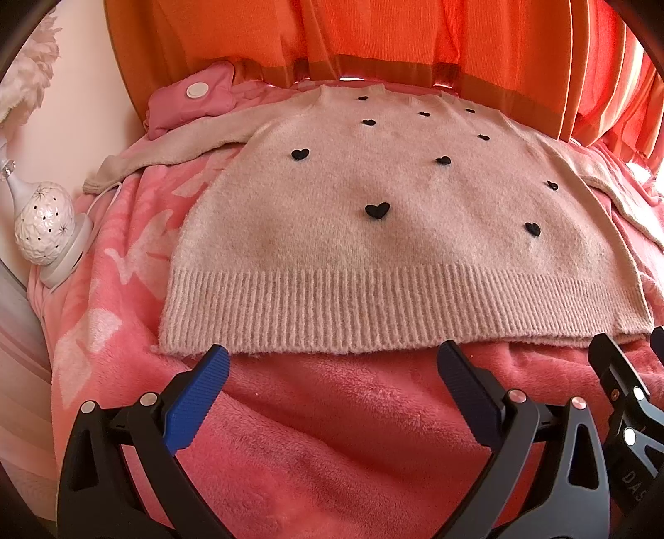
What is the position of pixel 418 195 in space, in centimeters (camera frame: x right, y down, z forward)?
(8.1, -7.1, 22.1)

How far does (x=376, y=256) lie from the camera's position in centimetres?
18.5

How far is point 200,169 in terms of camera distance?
29.6cm

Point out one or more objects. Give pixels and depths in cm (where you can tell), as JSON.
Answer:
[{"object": "pink pouch", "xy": [191, 100], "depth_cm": 40.2}, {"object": "pink fleece blanket", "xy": [332, 435], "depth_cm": 13.1}, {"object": "small beige knit sweater", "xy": [374, 249], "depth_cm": 18.8}, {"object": "white egg-shaped lamp", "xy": [44, 228]}]

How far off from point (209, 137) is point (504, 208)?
41.5 centimetres

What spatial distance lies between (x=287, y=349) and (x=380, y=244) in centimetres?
10.3

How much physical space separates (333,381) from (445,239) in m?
0.14

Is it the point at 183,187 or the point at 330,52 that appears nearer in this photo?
the point at 183,187

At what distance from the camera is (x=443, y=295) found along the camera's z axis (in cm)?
16.1

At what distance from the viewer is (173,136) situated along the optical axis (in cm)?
37.1

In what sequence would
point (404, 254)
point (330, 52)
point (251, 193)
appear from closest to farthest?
point (404, 254)
point (251, 193)
point (330, 52)

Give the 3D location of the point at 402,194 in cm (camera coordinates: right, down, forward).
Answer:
(6.6, -7.1, 22.2)

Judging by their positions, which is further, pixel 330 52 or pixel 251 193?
pixel 330 52

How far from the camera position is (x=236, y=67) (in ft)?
1.39

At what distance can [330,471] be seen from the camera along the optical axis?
0.12 meters

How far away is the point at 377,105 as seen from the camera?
379mm

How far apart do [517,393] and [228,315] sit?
6.59 inches

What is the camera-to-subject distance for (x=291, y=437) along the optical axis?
5.21 inches
